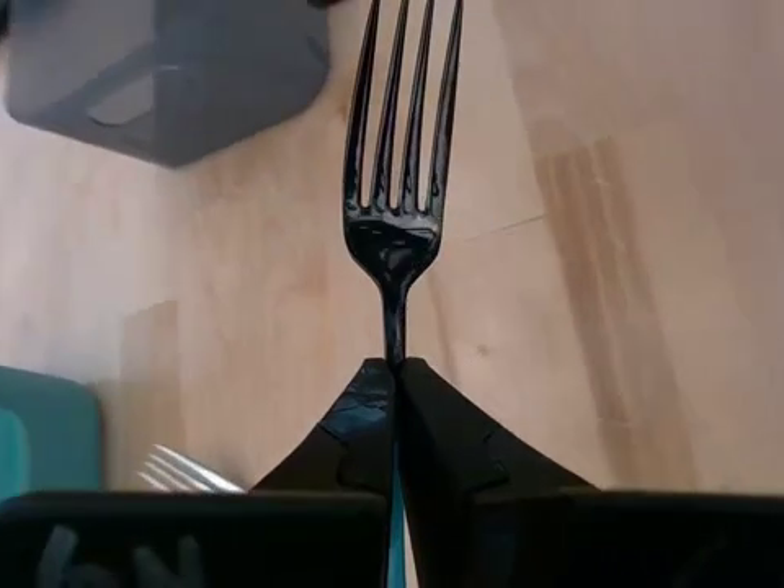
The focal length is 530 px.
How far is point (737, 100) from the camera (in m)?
0.16
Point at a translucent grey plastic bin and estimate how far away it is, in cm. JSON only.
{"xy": [157, 79], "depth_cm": 21.7}
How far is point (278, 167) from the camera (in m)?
0.26
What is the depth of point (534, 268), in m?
0.19
